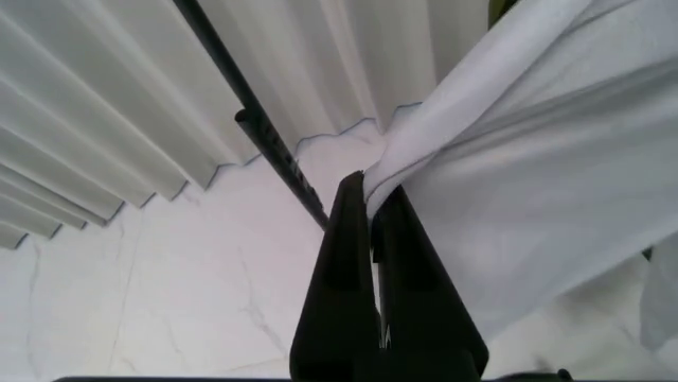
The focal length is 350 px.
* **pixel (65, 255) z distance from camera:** 1.557m
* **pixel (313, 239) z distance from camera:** 1.225m
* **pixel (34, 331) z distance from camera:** 1.383m
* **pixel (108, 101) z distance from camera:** 1.095m
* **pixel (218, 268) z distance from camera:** 1.274m
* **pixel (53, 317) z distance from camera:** 1.391m
